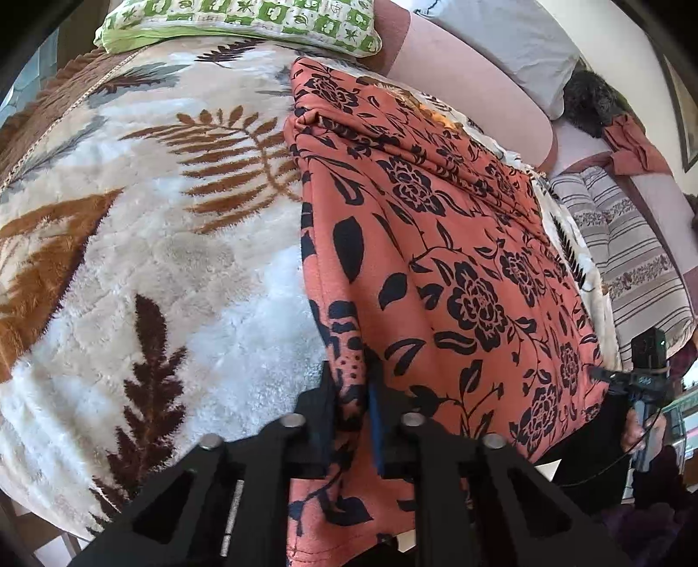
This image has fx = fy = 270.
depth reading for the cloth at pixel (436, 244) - 19 centimeters
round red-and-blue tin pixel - not in view
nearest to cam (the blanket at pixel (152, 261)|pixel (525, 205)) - the blanket at pixel (152, 261)
